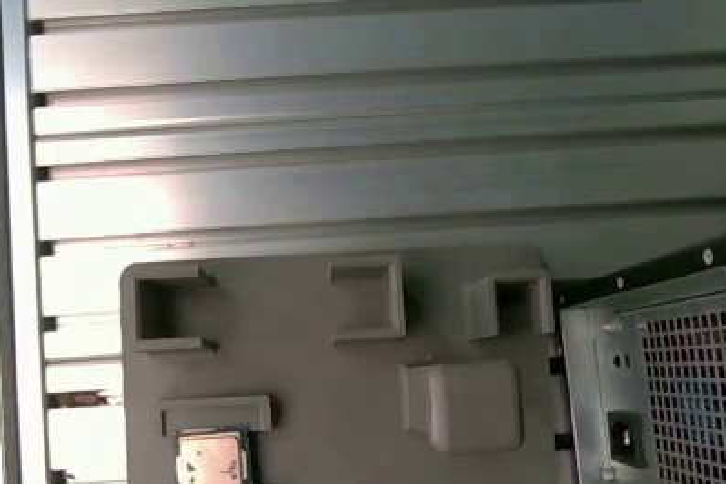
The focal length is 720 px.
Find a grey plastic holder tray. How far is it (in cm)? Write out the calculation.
Pixel: (392, 393)
Endpoints: (128, 474), (566, 456)
Size in the image = sqrt((566 - 128)**2 + (474 - 456)**2) = 438 px
Real size ~ 22.6 cm
Depth = focal length * real size / size in the image = 720 * 22.6 / 438 = 37.2 cm
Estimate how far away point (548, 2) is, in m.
0.388
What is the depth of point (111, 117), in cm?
38.1
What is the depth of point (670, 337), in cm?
28.7
